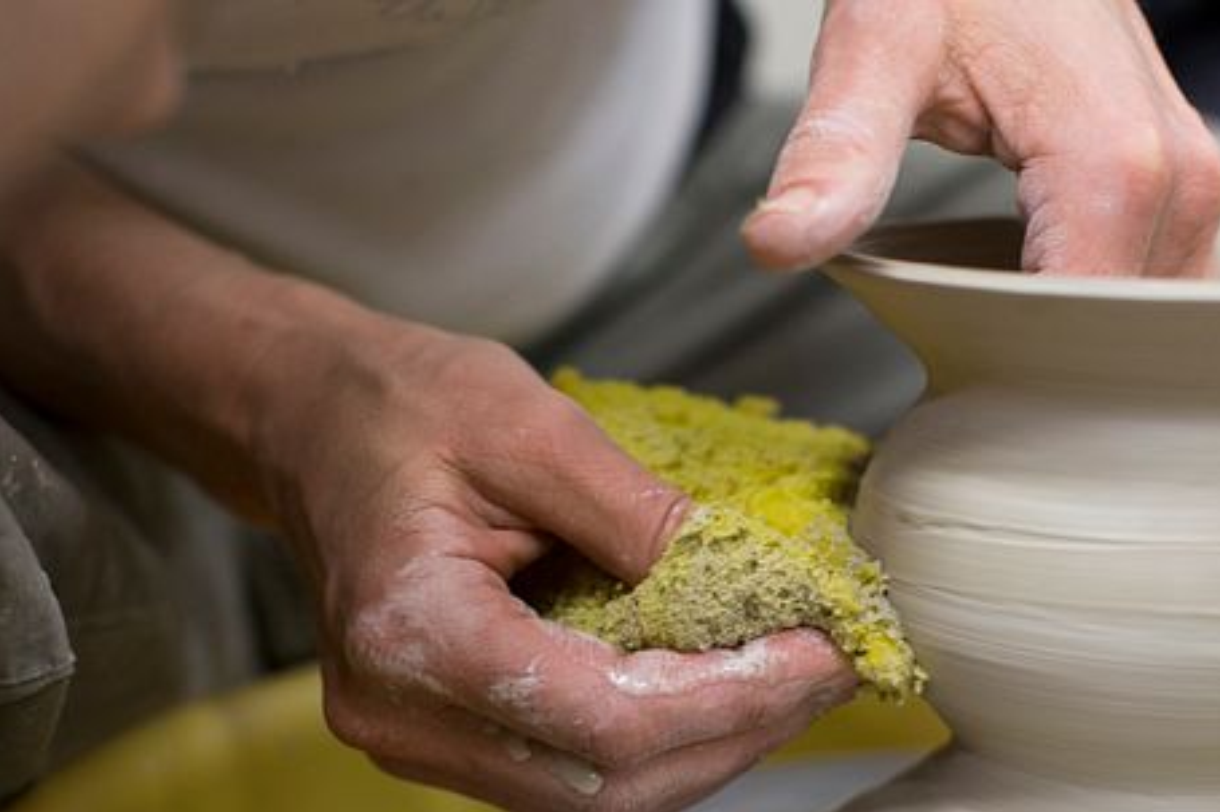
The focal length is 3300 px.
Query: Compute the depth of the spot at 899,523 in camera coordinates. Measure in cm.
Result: 61.0 cm
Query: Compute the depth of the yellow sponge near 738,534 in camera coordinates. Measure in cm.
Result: 61.2 cm
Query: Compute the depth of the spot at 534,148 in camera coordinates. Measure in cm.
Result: 85.4 cm
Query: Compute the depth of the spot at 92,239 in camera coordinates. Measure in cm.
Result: 77.1 cm
